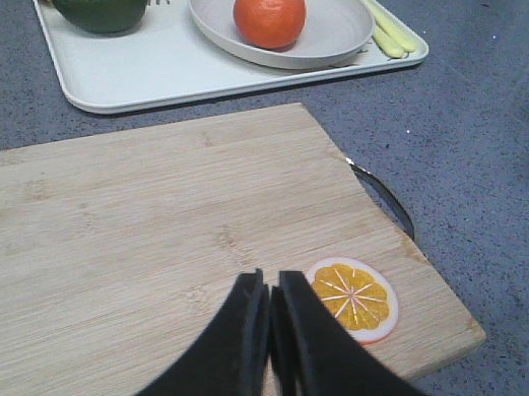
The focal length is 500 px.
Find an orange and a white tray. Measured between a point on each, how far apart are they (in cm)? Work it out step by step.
Orange: at (270, 6), depth ~ 46.6 cm
White tray: at (163, 64), depth ~ 46.8 cm
Offset in the image plane ~ 11.3 cm
Depth offset = 46.8 - 46.6 = 0.2 cm
Straight-line distance = sqrt(offset in the image plane**2 + depth offset**2) = sqrt(11.3**2 + 0.2**2) = 11.3 cm
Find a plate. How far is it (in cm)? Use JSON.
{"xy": [340, 23], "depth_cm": 57.4}
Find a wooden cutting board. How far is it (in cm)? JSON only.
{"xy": [96, 250], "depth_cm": 30.0}
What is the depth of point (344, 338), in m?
0.088
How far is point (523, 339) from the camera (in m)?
0.312
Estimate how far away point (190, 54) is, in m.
0.488
